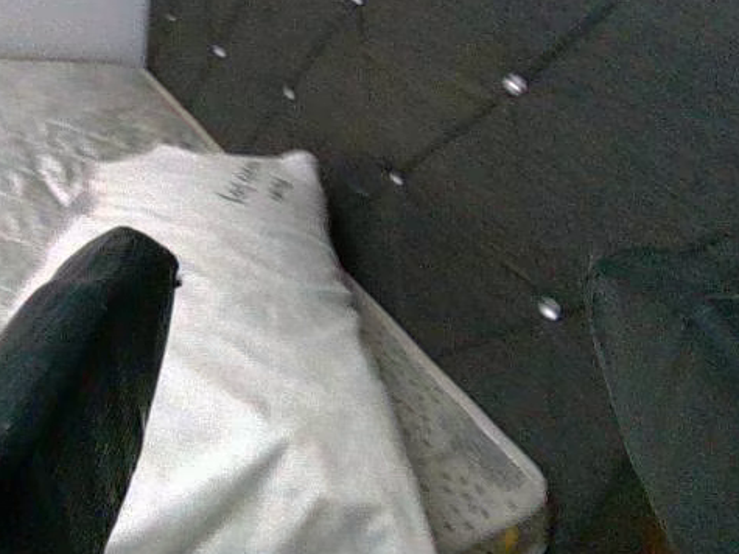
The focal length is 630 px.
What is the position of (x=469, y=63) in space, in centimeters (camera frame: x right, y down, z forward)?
(10.5, -22.7, 67.0)

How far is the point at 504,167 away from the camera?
648mm

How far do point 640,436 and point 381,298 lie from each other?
2.439 ft

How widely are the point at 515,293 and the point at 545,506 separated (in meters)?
0.207

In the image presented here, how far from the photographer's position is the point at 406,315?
2.629 ft

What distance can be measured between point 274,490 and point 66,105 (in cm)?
103.7

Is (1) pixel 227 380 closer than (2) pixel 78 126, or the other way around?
(1) pixel 227 380

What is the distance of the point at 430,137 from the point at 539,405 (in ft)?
1.028

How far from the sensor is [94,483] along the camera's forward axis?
72 millimetres

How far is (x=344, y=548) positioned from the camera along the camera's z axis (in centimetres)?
42.8

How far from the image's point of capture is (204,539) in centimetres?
40.7

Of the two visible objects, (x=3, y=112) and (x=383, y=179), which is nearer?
(x=383, y=179)

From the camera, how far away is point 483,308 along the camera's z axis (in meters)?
0.700

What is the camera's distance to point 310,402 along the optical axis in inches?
18.13

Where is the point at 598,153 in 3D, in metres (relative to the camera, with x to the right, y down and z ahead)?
(0.200, -0.109, 0.566)

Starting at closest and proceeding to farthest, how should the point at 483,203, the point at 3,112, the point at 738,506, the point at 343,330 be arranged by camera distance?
the point at 738,506 → the point at 343,330 → the point at 483,203 → the point at 3,112

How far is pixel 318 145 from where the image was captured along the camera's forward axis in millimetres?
915

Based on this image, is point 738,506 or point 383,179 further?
point 383,179

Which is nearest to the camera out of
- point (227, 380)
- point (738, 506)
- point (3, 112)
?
point (738, 506)

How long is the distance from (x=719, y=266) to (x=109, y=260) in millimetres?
514

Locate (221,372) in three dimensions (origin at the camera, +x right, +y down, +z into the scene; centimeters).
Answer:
(-10.7, 6.9, 45.6)

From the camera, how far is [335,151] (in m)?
0.884

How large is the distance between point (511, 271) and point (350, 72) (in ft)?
1.182
